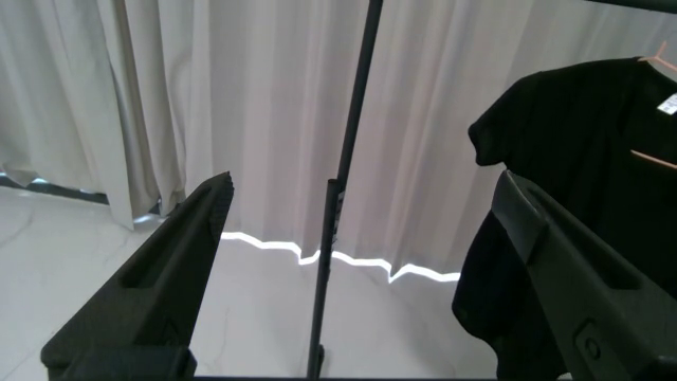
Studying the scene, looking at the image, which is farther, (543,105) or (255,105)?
(255,105)

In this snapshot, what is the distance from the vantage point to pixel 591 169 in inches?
23.61

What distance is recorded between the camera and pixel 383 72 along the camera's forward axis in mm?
1295

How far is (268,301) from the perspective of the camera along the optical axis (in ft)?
4.46

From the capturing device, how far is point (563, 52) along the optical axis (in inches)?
45.25

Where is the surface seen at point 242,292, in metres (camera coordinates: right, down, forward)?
(-0.373, 0.396, 1.378)

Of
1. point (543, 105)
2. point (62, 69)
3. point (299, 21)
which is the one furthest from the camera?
point (62, 69)

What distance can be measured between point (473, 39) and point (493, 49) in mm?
78

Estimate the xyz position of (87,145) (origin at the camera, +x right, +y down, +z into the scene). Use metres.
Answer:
(-1.123, -0.223, 1.530)

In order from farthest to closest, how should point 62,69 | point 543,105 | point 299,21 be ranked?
point 62,69, point 299,21, point 543,105

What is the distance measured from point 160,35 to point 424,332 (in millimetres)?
1537

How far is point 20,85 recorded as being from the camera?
1484 millimetres

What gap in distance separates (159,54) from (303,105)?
1.952 feet

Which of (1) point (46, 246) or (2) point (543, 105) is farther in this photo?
(1) point (46, 246)

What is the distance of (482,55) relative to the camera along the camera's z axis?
121.4 centimetres

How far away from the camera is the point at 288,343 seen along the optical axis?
1206 millimetres

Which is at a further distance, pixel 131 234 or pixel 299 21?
pixel 131 234

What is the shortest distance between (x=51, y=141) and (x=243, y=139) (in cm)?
96.9

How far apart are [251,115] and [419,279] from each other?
1.05 meters

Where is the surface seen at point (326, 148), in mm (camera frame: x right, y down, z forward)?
(-37, -193, 1447)

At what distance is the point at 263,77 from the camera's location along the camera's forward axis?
134.6cm

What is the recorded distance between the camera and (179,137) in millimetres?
1500

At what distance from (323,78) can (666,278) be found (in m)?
1.13
